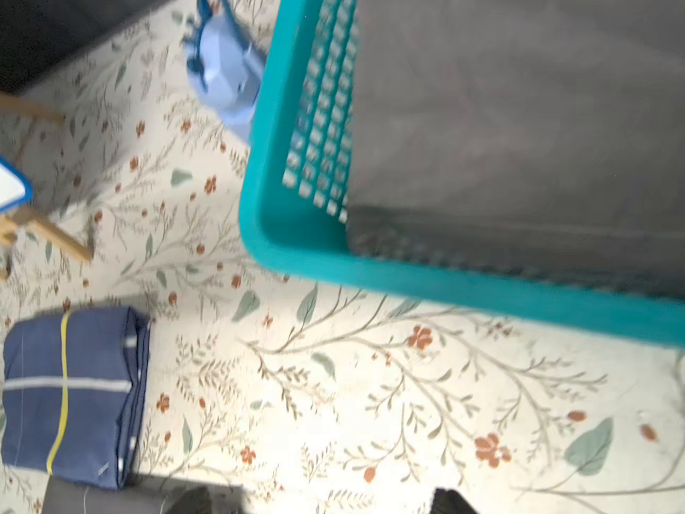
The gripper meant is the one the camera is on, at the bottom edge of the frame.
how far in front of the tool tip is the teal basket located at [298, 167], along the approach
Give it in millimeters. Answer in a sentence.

The forward distance from the fingertips along the gripper's axis to the teal basket located at [298, 167] is 153 mm.

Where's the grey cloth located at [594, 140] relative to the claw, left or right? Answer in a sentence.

Relative to my fingers, the grey cloth located at [594, 140] is on my right.

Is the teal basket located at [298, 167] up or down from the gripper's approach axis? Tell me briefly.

Shift up.

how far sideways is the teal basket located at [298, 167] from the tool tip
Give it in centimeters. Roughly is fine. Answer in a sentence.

The sideways correction needed to align the end effector with the teal basket located at [298, 167] is 2 cm to the left.

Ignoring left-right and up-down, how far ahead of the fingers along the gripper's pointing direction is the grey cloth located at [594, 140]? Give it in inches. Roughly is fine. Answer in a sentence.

The fingertips would draw level with the grey cloth located at [594, 140] after a forward move of 4 in.

